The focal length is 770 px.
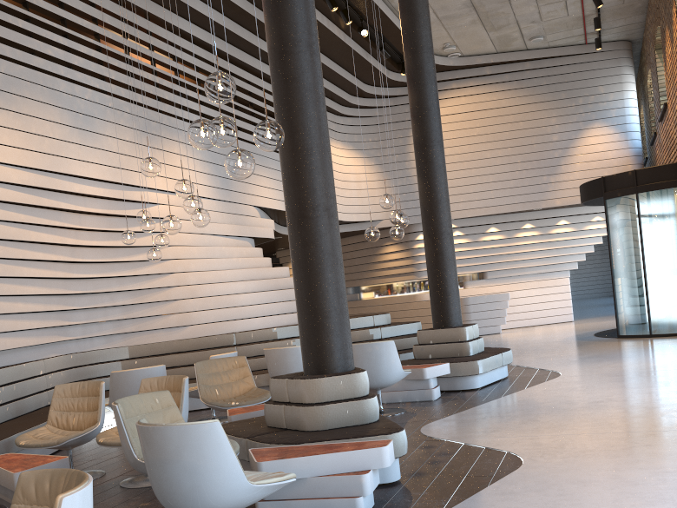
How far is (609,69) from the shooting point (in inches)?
679

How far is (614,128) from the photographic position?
56.4ft

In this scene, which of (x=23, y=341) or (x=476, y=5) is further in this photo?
(x=476, y=5)

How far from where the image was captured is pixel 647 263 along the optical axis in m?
12.7

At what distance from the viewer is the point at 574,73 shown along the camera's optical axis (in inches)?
681

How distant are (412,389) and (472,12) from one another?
861 cm

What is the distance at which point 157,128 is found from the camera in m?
10.2

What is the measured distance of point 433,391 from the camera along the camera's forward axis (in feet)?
27.2

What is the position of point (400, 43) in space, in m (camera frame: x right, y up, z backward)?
(1.19, 4.02, -15.15)

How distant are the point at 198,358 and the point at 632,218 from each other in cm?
753

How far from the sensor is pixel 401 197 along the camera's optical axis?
1765 cm

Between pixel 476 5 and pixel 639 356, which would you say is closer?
pixel 639 356

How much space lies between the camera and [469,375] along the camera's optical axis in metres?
8.69

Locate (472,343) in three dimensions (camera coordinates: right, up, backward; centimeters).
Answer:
(163, -109, -926)

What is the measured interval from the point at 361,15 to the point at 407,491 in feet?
35.1

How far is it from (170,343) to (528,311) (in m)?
10.9

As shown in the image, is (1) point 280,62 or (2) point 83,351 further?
(2) point 83,351

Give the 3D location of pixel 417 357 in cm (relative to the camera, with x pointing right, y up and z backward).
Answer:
(99, -130, -953)

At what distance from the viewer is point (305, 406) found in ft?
16.9

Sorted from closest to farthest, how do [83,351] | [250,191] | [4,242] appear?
1. [4,242]
2. [83,351]
3. [250,191]

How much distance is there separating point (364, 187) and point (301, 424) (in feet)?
41.8

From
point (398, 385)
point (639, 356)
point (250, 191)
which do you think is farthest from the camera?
point (250, 191)

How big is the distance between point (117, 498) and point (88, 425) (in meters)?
1.15
